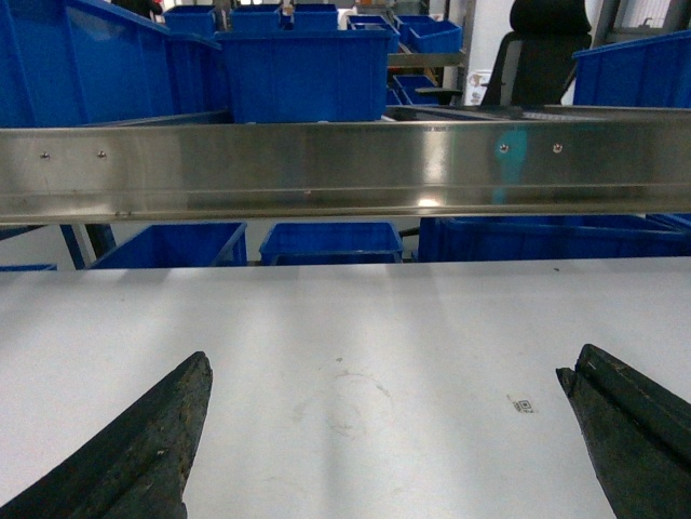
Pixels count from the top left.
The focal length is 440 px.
- Which one's nearer, point (x=119, y=281) or point (x=125, y=488)?
= point (x=125, y=488)
- Which one's nearer, point (x=378, y=94) or point (x=610, y=315)?
= point (x=610, y=315)
- Which one's nearer, point (x=257, y=413) or point (x=152, y=81)?
= point (x=257, y=413)
- What is the distance between the camera and point (x=466, y=223) in mm?
= 811
